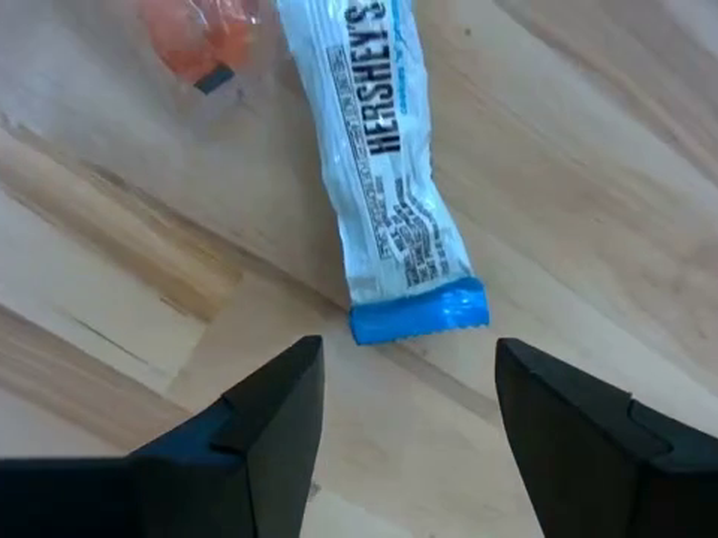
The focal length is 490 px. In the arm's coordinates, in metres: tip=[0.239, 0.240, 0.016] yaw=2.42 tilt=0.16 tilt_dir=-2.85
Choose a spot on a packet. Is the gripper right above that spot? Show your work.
Packet: at (418, 296)
Going straight down, the gripper lands at: (407, 347)
Error right in the picture ≈ 0.002 m
Error up in the picture ≈ 0.013 m
Picture right, in the arm's axes = (cos(yaw), sin(yaw)) = (cos(2.42), sin(2.42)) = (-0.751, 0.661)
Picture up, in the arm's axes = (-sin(yaw), cos(yaw)) = (-0.661, -0.751)
Move = error right × picture right + error up × picture up = 0.002 × (-0.751, 0.661) + 0.013 × (-0.661, -0.751) = (-0.010, -0.008) m
New position = tip + move = (0.239, 0.240) + (-0.010, -0.008) = (0.229, 0.232) m
Distance to move = √((-0.010)² + (-0.008)²) = 0.013 m
Lined up (within 0.02 m)? 0.013 < 0.02, so yes
